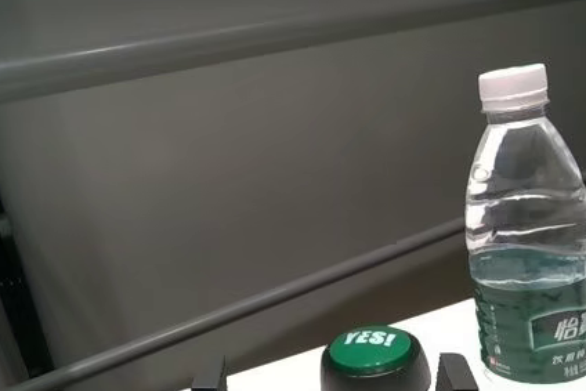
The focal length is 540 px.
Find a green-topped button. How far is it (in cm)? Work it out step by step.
Position in the image: (371, 350)
Edges: (331, 355), (411, 345)
Apparent size = √((411 - 331)² + (355 - 345)²) = 81 px
Real size ≈ 6.0 cm
Distance = focal length · real size / apparent size = 540 · 6.0 / 81 = 40.0 cm
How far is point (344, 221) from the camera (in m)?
0.98
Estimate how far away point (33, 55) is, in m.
0.57
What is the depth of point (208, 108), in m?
0.84
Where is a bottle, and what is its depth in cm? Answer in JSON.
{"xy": [531, 239], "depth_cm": 26.4}
